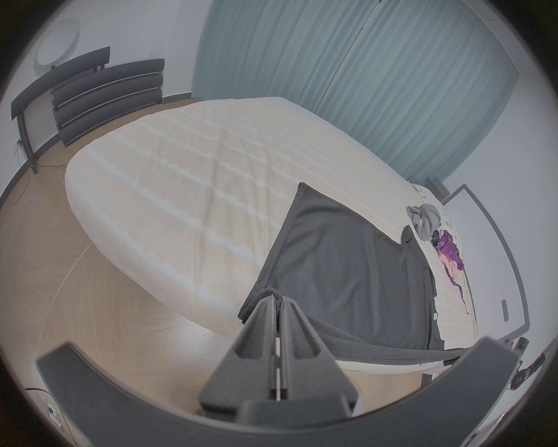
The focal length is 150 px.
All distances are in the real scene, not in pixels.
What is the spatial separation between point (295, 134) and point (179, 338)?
88.9cm

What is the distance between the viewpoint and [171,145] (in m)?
0.276

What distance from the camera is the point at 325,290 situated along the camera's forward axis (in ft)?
0.728

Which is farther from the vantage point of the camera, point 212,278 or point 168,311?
point 168,311

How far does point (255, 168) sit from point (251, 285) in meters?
0.252

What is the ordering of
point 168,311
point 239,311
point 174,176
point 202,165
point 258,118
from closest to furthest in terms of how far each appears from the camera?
point 239,311 < point 174,176 < point 202,165 < point 168,311 < point 258,118

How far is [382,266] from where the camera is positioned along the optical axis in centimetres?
30.8

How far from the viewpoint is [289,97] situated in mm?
1294

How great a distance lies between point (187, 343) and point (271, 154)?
0.677 metres

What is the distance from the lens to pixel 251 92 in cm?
137.0

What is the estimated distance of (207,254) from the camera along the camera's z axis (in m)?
0.193

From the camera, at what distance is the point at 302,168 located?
0.410 metres

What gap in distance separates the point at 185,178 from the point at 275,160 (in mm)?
229

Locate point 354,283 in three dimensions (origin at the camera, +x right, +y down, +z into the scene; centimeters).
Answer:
(14.0, 11.0, 25.1)

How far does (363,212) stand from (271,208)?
295 mm

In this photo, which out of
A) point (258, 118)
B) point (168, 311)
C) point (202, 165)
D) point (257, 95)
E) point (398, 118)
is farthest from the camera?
point (257, 95)

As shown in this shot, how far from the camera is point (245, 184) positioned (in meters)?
0.291

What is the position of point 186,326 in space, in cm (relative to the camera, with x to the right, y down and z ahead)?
(-32.9, 36.7, 42.6)

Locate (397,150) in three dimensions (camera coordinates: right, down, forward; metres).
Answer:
(1.278, -0.792, 1.262)

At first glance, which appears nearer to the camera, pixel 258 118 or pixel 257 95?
pixel 258 118

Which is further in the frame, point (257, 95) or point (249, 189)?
point (257, 95)

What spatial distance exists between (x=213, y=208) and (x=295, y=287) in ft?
0.579

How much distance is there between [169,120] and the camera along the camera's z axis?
32.6cm
